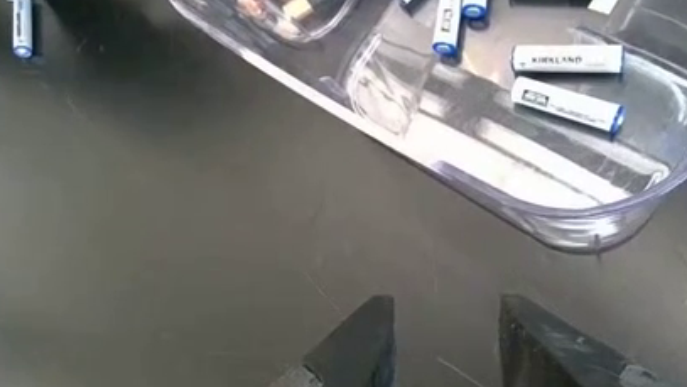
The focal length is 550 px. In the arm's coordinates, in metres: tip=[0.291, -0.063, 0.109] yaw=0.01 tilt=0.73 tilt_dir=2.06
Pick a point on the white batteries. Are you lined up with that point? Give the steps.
White batteries: pixel (566, 58)
Where the gripper would land if lowered vertically: (533, 351)
Gap right in the picture ≈ 0.022 m
Gap up in the picture ≈ 0.112 m
Picture right, in the arm's axes = (cos(yaw), sin(yaw)) = (cos(0.01), sin(0.01)) = (1.000, 0.010)
Picture up, in the arm's axes = (-sin(yaw), cos(yaw)) = (-0.010, 1.000)
Move = gap right × picture right + gap up × picture up = 0.022 × (1.000, 0.010) + 0.112 × (-0.010, 1.000) = (0.021, 0.112) m
Target = tip + move = (0.291, -0.063) + (0.021, 0.112) = (0.312, 0.049) m
Length of the move = √(0.021² + 0.112²) = 0.114 m
Lined up (within 0.02 m)? 0.114 ≥ 0.02, so no
